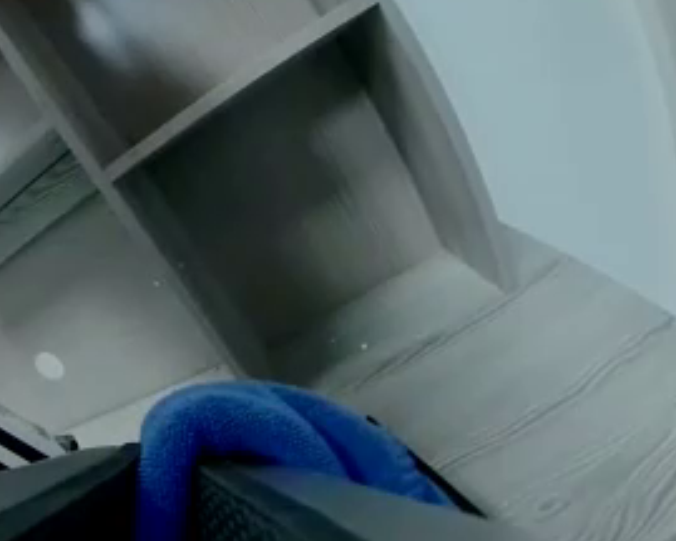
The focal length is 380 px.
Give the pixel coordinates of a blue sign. Not in frame.
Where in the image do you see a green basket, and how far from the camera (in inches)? Not found.
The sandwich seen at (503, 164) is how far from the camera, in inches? Not in frame.
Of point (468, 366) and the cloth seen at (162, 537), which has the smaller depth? cloth seen at (162, 537)
